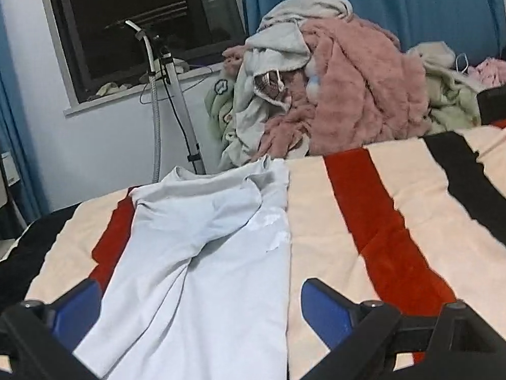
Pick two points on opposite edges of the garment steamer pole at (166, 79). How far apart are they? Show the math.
Actual span ≈ 60.8 cm
Edge pixels: (143, 28), (202, 159)
Apparent span = √((202 − 143)² + (159 − 28)²) = 144 px
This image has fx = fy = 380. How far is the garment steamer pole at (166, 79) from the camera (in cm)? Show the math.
Depth = focal length × actual span ÷ apparent span = 380 × 60.8 ÷ 144 = 160.4 cm
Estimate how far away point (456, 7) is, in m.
1.440
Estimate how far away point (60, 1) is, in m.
1.797
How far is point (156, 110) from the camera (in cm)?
158.6
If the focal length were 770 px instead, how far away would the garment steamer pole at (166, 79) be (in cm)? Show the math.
Depth = focal length × actual span ÷ apparent span = 770 × 60.8 ÷ 144 = 325.1 cm
